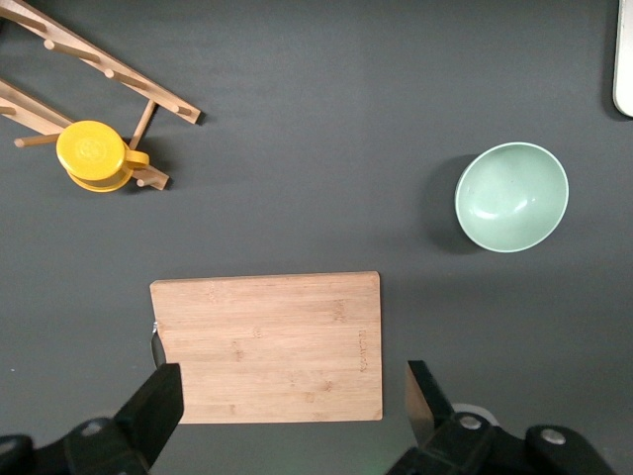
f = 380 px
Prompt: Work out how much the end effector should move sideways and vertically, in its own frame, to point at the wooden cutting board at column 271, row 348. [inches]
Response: The in-plane displacement from the gripper axis to the wooden cutting board at column 271, row 348 amounts to 2.4 inches to the left and 5.2 inches down.

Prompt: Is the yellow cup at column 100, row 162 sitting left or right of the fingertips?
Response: In this image, the yellow cup at column 100, row 162 sits on the gripper's left.

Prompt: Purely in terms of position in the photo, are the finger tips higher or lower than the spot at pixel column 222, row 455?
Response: In the photo, the finger tips appear higher than the spot at pixel column 222, row 455.

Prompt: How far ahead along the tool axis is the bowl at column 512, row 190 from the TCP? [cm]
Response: Moving straight along its axis, the tool tip reaches the level of the bowl at column 512, row 190 after 34.9 centimeters.

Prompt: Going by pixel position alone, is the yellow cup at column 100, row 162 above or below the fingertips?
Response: The yellow cup at column 100, row 162 appears above the fingertips in the camera image.

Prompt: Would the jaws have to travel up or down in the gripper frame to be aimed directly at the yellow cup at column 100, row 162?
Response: For pointing at the yellow cup at column 100, row 162, the required vertical shift in the gripper's own frame is up.

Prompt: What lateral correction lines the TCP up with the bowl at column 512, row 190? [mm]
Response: The left-right offset of the bowl at column 512, row 190 with respect to the end effector is 265 millimeters to the right.

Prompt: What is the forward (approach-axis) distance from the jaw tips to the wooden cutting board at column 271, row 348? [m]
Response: Projected onto the approach axis, the distance from the fingertips to the wooden cutting board at column 271, row 348 comes to 0.396 meters.

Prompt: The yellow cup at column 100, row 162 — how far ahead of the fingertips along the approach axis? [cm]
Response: The approach depth from the fingertips to the yellow cup at column 100, row 162 is about 27.3 centimeters.

